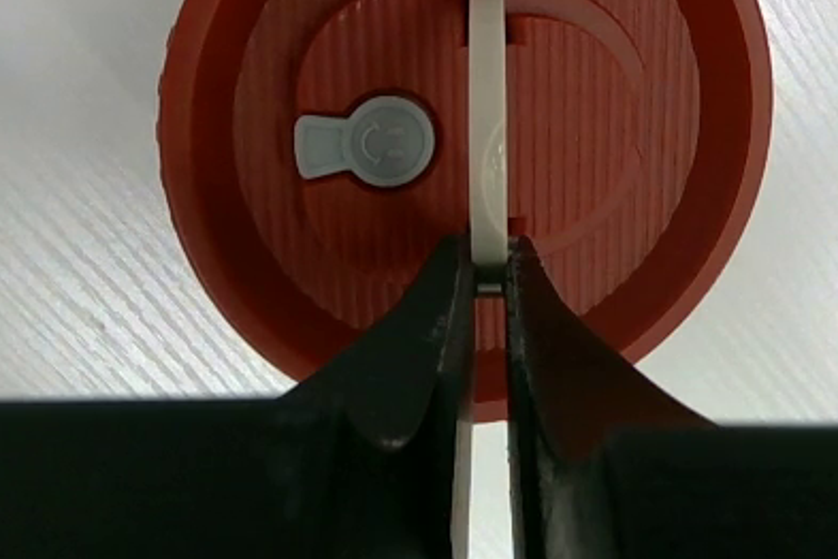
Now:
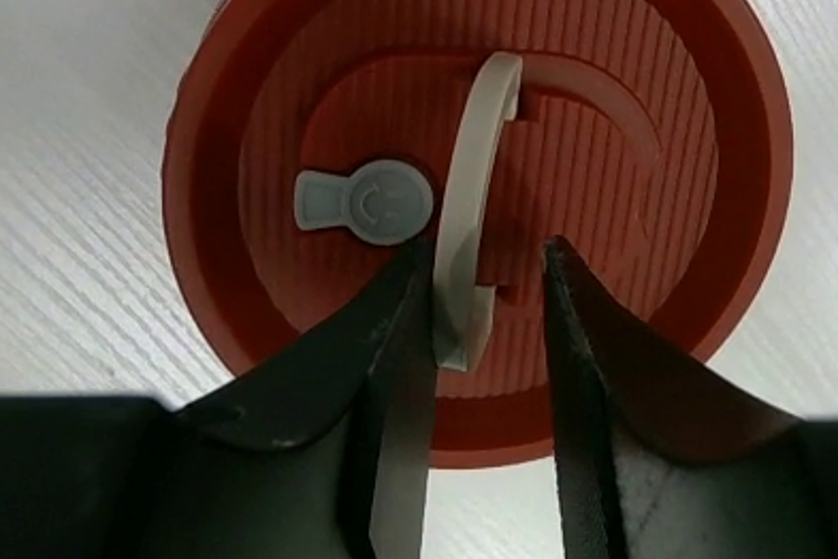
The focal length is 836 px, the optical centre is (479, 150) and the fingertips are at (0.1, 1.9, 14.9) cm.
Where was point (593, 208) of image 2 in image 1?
[589, 127]
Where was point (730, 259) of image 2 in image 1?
[720, 188]
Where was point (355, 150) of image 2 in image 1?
[351, 89]
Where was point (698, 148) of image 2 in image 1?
[679, 66]
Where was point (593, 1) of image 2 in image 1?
out of view
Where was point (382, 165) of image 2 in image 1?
[379, 102]
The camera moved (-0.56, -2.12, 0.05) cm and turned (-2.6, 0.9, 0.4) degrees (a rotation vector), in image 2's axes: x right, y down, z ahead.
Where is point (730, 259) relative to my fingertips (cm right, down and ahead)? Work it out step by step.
In image 1: (720, 188)
Lens distortion: small
Corrected for the turn = (720, 188) rotated by (2.6, -0.9, -0.4) degrees = (706, 148)
Disparity in y = 148 − 259 = -111 px
Pixels from centre = 148 − 150 = -2 px
Depth = (focal length × move down − pixels from centre × move ahead) ÷ disparity = (836 × (-2.12) − (-2) × 0.05) ÷ (-111) = (-1772.32 − (-0.1)) ÷ (-111) = -1772.22 ÷ (-111) = 16.0 cm
Right of the camera = (x − centre x) × depth ÷ focal length = (730 − 479) × 16.0 ÷ 836 = 4.8 cm
Down from the camera = (y − centre y) × depth ÷ focal length = (259 − 150) × 16.0 ÷ 836 = 2.1 cm
Offset = (right, down, depth) − fingertips = (4.8, 2.1, 16.0) − (0.1, 1.9, 14.9) = (4.7, 0.2, 1.1) cm
Between the fingers? maybe
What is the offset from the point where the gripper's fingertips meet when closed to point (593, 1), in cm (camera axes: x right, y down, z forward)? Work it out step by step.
In image 1: out of view, so can't triangulate
Depth ≈ 15.1 cm
Right of the camera = (x − centre x) × depth ÷ focal length = (593 − 479) × 15.1 ÷ 836 = 2.1 cm
Down from the camera = (y − centre y) × depth ÷ focal length = (1 − 150) × 15.1 ÷ 836 = -2.7 cm
Offset = (right, down, depth) − fingertips = (2.1, -2.7, 15.1) − (0.1, 1.9, 14.9) = (2.0, -4.6, 0.2) cm
Between the fingers? no
